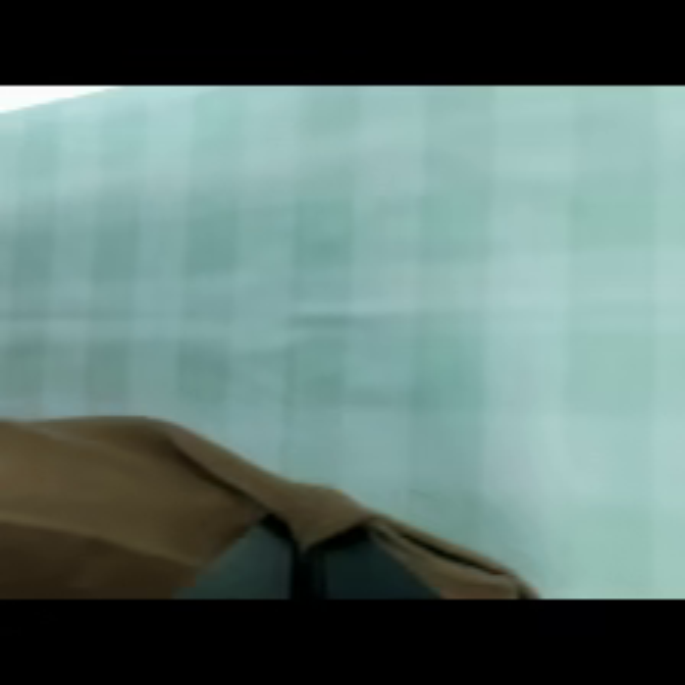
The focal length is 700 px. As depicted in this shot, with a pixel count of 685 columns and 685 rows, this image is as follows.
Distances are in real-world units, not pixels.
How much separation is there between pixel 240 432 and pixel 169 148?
0.643 feet

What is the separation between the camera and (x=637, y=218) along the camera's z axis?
336 mm

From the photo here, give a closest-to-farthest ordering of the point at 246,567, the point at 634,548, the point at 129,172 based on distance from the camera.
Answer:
the point at 246,567 < the point at 634,548 < the point at 129,172

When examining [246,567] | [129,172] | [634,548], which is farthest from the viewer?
[129,172]

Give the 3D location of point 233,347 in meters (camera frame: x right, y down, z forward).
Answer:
(-0.039, -0.021, 0.431)

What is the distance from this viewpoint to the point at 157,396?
454mm

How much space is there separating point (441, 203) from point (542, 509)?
16.9 centimetres

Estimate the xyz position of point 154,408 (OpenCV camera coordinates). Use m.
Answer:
(-0.093, 0.018, 0.455)

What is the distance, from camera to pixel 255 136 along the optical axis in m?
0.436

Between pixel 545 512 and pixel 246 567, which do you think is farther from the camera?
pixel 545 512

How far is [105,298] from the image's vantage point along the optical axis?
48.0 cm

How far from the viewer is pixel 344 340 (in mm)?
398

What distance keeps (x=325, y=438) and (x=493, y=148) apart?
18.1 cm

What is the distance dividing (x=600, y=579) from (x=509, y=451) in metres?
0.071

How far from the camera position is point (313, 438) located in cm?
40.1

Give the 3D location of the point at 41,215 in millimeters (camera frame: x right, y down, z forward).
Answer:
(-187, -120, 511)

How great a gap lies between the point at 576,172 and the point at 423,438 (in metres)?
0.155

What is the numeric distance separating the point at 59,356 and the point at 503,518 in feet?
1.048

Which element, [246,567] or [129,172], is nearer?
[246,567]

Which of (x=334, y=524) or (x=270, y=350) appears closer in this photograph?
(x=334, y=524)

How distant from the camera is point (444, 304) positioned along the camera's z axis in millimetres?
374

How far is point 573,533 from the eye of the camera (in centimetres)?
33.4

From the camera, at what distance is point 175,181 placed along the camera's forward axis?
1.507 ft
